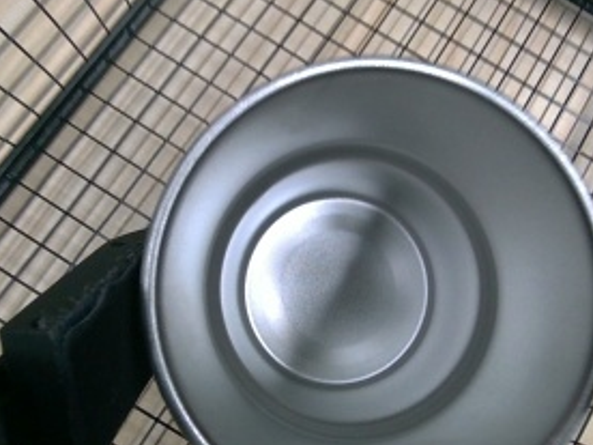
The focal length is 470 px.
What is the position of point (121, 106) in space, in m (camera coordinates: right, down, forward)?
(-0.065, -0.043, 0.178)

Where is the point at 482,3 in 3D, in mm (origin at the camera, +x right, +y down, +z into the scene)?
(77, -91, 186)

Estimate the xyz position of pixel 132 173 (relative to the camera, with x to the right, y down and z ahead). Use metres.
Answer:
(-0.059, -0.018, 0.174)

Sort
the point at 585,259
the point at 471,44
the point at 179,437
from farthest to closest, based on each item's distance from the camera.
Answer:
the point at 471,44 > the point at 179,437 > the point at 585,259

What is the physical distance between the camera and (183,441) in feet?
0.525

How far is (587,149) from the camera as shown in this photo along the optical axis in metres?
0.177

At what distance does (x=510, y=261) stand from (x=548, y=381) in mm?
21

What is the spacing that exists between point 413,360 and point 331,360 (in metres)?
0.016

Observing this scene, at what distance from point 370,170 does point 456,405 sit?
46 millimetres

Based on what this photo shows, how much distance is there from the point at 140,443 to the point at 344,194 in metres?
0.119

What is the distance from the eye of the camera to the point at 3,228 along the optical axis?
170 mm

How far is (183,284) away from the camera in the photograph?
80 millimetres

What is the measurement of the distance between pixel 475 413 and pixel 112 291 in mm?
62

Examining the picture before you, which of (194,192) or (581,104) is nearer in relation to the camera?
(194,192)

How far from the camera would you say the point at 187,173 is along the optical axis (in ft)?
0.237

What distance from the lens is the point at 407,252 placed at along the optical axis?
9.6 centimetres

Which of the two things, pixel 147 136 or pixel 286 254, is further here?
pixel 147 136

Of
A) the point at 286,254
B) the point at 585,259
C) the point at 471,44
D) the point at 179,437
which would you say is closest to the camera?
the point at 585,259

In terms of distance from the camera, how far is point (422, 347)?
9.2 centimetres

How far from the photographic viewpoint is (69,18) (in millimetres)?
181

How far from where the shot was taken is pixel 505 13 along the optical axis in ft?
0.602

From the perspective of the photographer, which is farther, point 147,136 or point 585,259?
point 147,136

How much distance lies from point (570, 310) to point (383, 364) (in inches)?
1.44
